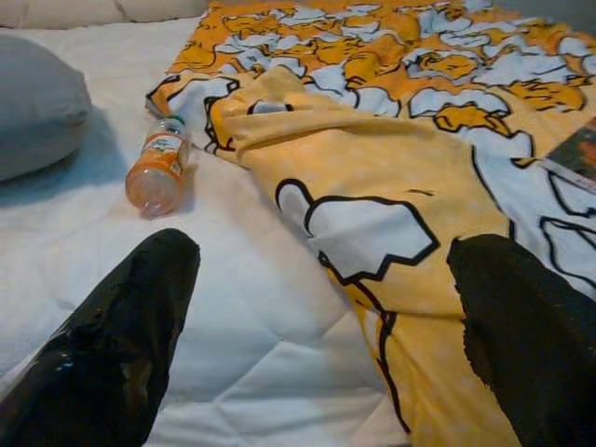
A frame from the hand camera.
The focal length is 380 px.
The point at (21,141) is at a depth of 40.3 cm.
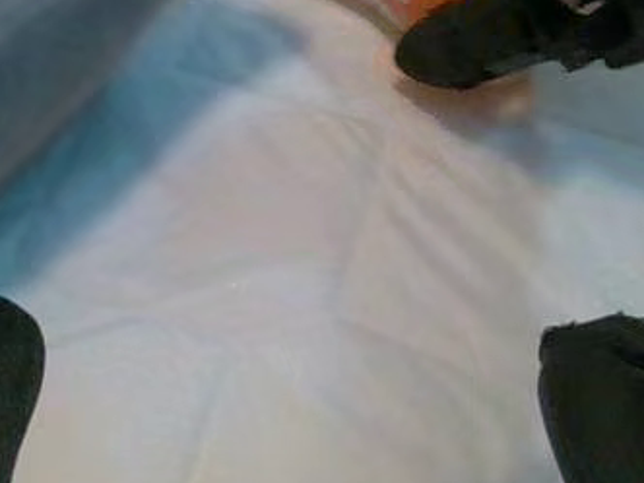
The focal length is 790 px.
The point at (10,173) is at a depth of 26.0 cm.
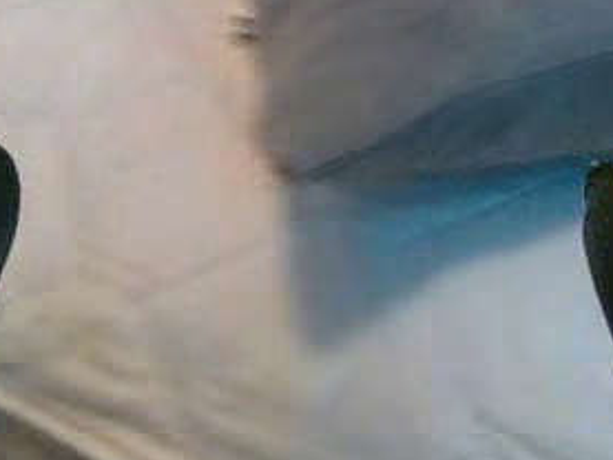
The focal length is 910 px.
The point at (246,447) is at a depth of 36.8 cm.
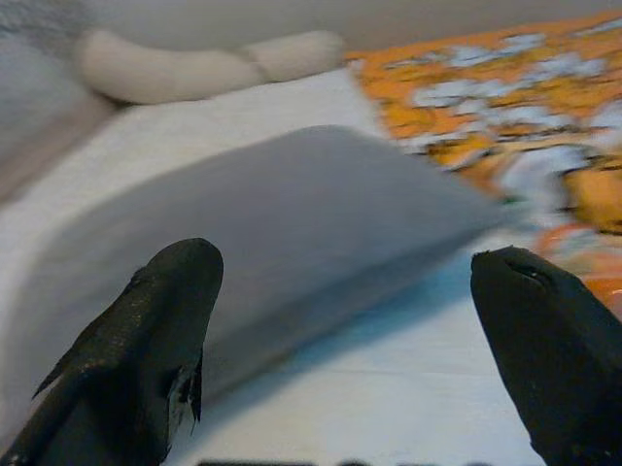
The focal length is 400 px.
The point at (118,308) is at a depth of 6.9 cm.
